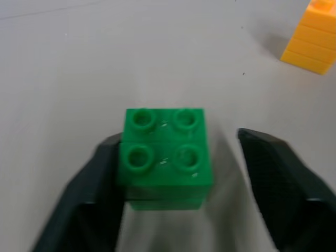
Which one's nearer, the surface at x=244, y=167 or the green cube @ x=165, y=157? green cube @ x=165, y=157
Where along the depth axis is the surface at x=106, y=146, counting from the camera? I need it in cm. 7.7
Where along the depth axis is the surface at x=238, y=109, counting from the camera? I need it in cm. 12.1
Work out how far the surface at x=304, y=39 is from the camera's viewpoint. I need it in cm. 12.6
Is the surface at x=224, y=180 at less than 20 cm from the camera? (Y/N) Y.
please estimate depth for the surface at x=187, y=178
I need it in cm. 7.0
